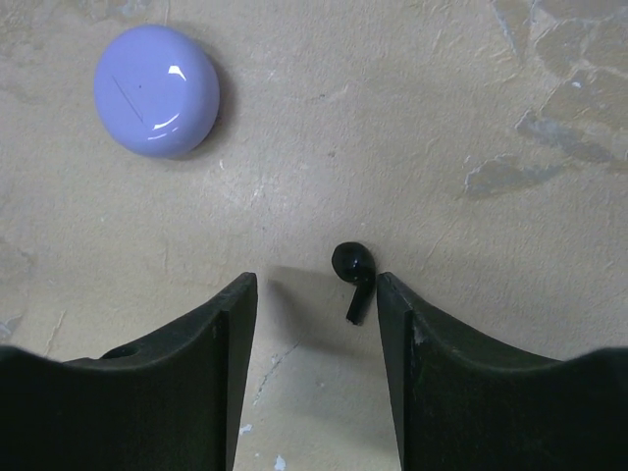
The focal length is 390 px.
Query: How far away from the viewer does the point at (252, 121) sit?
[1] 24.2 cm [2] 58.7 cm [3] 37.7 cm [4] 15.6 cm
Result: 4
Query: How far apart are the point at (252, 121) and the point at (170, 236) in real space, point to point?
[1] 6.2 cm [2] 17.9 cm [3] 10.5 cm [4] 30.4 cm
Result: 1
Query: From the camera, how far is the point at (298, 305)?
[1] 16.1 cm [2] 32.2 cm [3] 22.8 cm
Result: 1
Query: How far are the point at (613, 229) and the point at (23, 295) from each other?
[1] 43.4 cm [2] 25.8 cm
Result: 2
